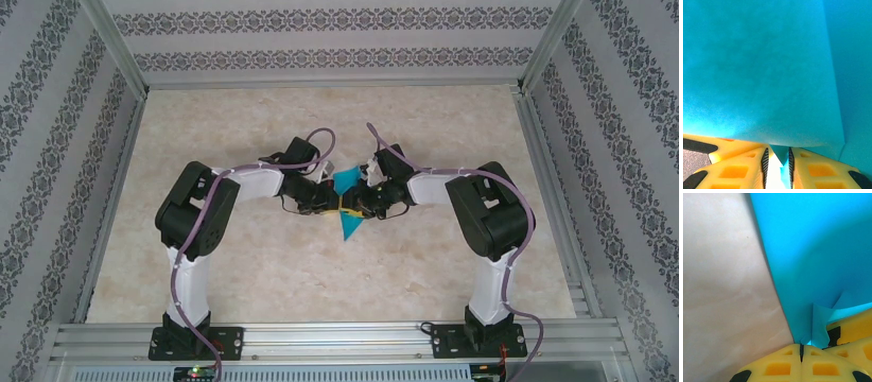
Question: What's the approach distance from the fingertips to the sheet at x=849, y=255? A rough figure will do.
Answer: 1 inch

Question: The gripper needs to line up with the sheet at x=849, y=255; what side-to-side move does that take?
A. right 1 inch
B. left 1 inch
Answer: A.

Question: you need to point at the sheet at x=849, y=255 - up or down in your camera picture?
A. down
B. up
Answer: B.

